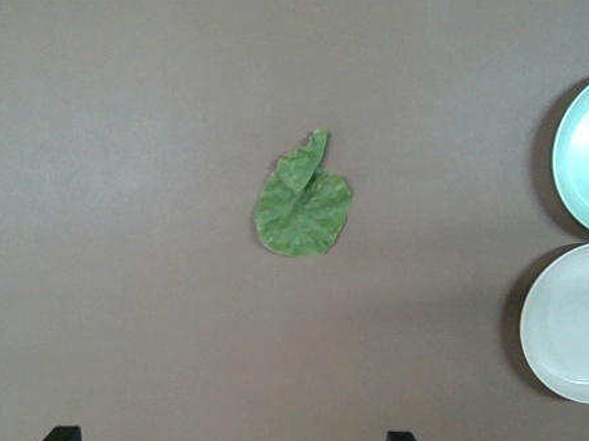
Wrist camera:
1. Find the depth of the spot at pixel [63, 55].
59.4 centimeters
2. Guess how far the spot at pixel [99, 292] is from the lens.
60.9 centimeters
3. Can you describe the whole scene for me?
A green leaf with a folded top lies on a plain brownish-grey surface. Two round dishes, one pale aqua and one white, are partly in view at the right edge. Two small dark tips, likely the gripper's, show along the bottom edge.
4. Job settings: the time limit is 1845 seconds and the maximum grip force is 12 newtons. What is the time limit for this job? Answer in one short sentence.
The time limit is 1845 seconds.
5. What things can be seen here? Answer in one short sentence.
There is a green leaf, a pale aqua dish, a white dish and two dark gripper tips.
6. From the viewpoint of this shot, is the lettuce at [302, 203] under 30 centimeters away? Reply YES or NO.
NO
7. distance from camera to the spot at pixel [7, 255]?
60.2 centimeters
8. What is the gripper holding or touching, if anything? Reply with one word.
Nothing
